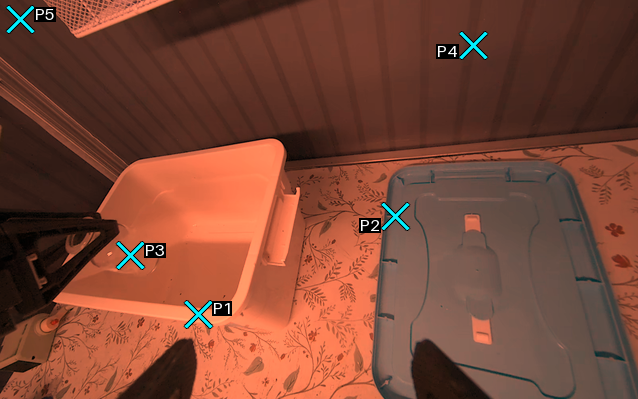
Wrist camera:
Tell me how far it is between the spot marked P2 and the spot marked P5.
~732 millimeters
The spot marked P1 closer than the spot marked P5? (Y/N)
Y
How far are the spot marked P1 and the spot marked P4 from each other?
~465 millimeters
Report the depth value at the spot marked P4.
~379 millimeters
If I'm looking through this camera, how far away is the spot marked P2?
~441 millimeters
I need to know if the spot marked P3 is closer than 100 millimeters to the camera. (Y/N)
N
